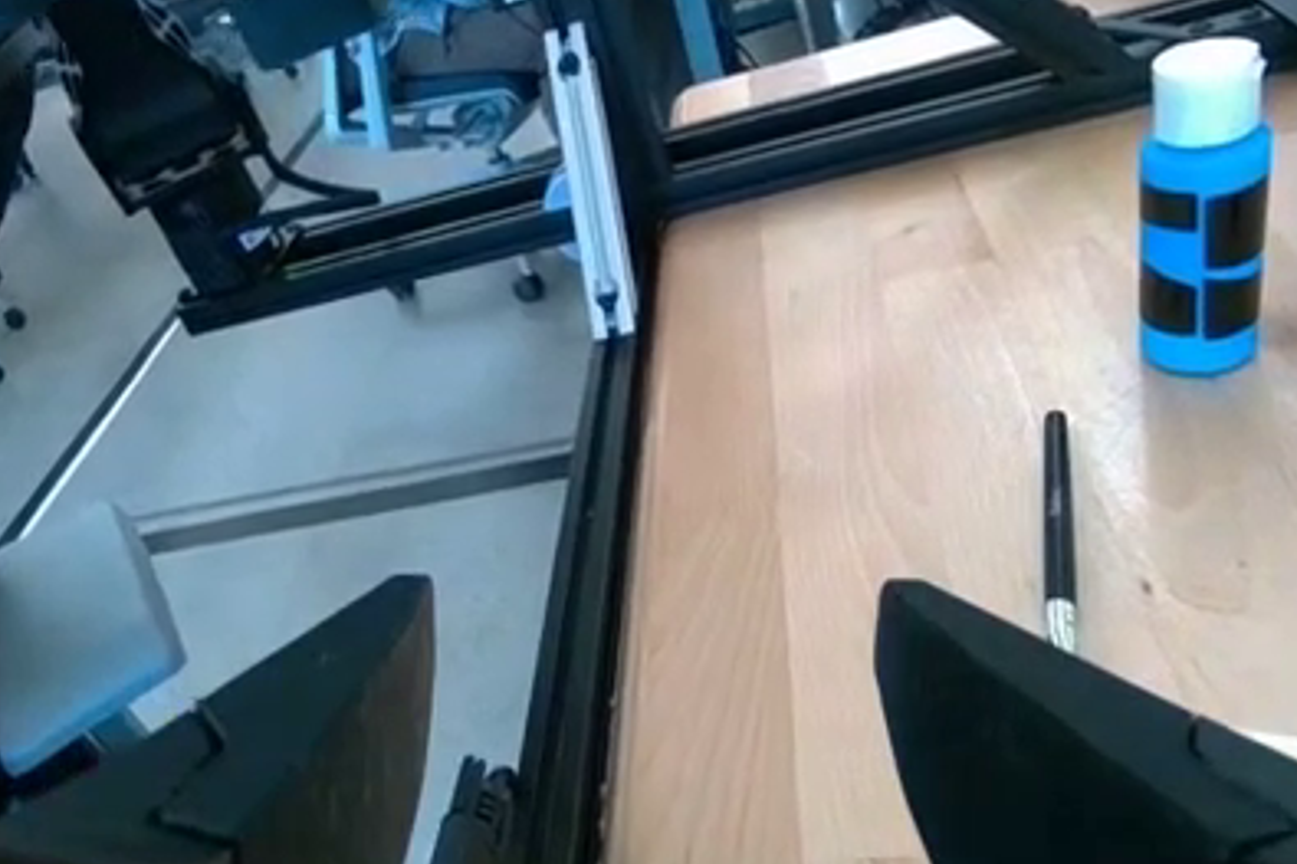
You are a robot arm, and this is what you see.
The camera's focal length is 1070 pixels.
| the small blue bottle length | 10 centimeters |
